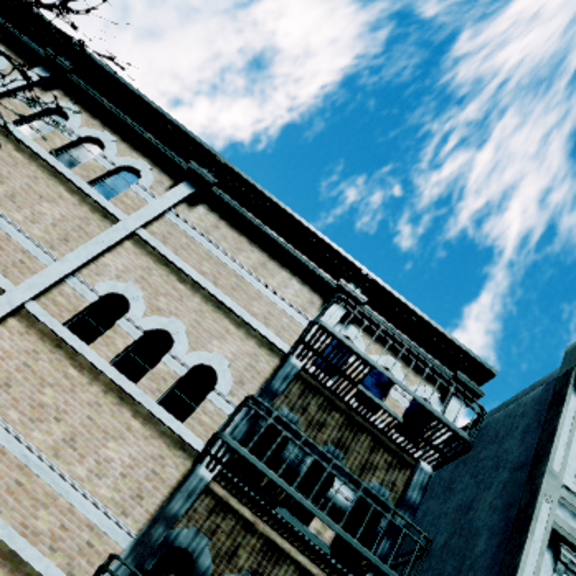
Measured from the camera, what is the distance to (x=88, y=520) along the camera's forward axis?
6.91 metres

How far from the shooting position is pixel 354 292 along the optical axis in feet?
35.3

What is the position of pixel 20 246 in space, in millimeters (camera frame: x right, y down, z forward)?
(-4516, -658, 9060)

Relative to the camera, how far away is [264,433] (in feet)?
28.8

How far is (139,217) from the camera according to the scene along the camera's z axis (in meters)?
10.2

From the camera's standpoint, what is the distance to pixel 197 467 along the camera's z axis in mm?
7689

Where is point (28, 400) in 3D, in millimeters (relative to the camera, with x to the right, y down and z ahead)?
(-3747, 1650, 7589)

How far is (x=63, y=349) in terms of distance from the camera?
8234 millimetres

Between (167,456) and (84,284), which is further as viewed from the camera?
(84,284)

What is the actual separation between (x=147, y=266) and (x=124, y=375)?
2.19 meters

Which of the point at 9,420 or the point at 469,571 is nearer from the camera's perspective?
the point at 9,420

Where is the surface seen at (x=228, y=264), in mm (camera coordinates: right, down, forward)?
(-1166, -412, 10452)

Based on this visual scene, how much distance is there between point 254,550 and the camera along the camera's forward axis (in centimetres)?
742

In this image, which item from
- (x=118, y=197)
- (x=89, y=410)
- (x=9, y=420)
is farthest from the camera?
(x=118, y=197)

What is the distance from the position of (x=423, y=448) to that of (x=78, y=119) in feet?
31.1

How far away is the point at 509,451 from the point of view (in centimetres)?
1073

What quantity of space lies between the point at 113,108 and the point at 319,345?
6973 mm

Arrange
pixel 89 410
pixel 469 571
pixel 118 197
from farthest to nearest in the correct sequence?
pixel 118 197 → pixel 469 571 → pixel 89 410

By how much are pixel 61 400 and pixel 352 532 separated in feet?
16.3

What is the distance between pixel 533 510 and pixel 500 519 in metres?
1.02

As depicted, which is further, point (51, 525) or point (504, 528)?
point (504, 528)

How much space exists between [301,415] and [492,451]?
5.14 m

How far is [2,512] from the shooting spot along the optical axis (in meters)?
6.63
